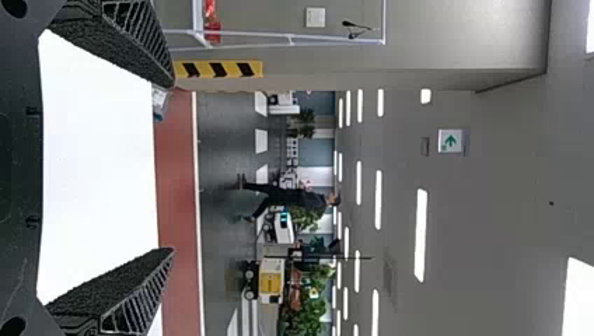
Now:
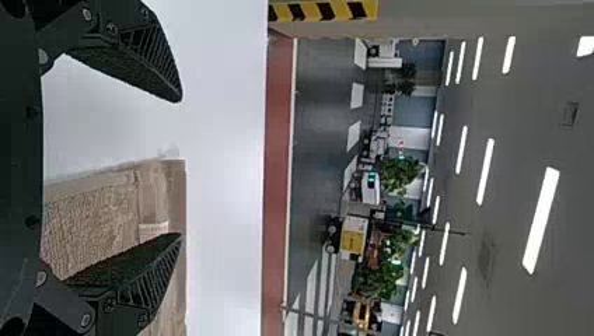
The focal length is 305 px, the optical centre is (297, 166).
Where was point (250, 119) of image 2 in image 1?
[141, 164]
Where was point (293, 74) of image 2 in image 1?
[194, 125]
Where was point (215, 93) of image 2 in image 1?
[111, 146]
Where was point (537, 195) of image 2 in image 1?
[416, 213]
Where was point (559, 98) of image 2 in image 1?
[417, 134]
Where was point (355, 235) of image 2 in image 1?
[272, 277]
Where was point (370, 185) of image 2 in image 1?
[283, 225]
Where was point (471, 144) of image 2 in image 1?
[365, 177]
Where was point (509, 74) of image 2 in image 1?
[383, 117]
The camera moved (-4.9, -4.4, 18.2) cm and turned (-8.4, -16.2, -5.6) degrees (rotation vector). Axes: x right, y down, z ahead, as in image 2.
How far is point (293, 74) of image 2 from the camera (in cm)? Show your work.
Same point in image 1: (194, 125)
Lens distortion: small
Without the rotation = (194, 125) rotated by (8.4, 16.2, 5.6) degrees = (289, 76)
Disparity in x = 289 - 293 = -4 px, too small to triangulate
Estimated depth ≈ 297.3 cm
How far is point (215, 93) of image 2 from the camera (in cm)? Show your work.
Same point in image 1: (111, 146)
Lens distortion: small
Without the rotation = (111, 146) rotated by (8.4, 16.2, 5.6) degrees = (216, 93)
Disparity in x = 216 - 215 = 1 px, too small to triangulate
Estimated depth ≈ 34.1 cm
